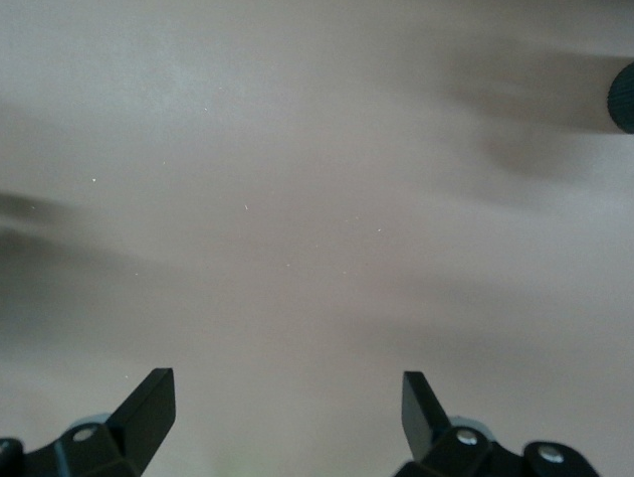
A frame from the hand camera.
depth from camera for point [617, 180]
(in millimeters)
Approximately 528 millimeters.

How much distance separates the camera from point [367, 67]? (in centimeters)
Approximately 51.3 centimeters.

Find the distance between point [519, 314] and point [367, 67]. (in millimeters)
Approximately 413 millimeters.

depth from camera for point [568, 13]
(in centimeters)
Approximately 49.3 centimeters.

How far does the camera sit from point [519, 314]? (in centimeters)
Approximately 56.8 centimeters.

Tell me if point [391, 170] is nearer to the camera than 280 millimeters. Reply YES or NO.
NO.

